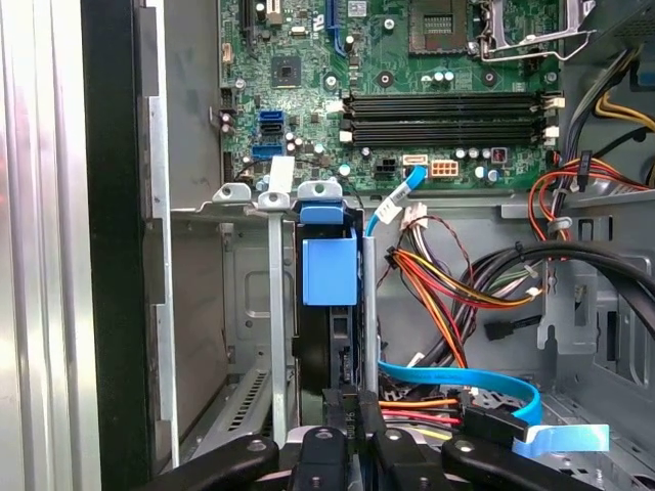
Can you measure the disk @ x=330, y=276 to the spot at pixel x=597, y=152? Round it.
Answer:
about 0.26 m
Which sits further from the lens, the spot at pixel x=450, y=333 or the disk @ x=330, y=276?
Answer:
the spot at pixel x=450, y=333
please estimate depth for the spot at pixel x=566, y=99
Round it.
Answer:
about 0.30 m
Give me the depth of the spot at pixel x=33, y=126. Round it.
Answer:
about 0.14 m
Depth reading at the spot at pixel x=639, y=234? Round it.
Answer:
about 0.22 m
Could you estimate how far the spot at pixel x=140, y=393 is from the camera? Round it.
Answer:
about 0.15 m
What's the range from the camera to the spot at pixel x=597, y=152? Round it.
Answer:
about 0.30 m
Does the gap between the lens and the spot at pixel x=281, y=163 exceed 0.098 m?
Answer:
yes
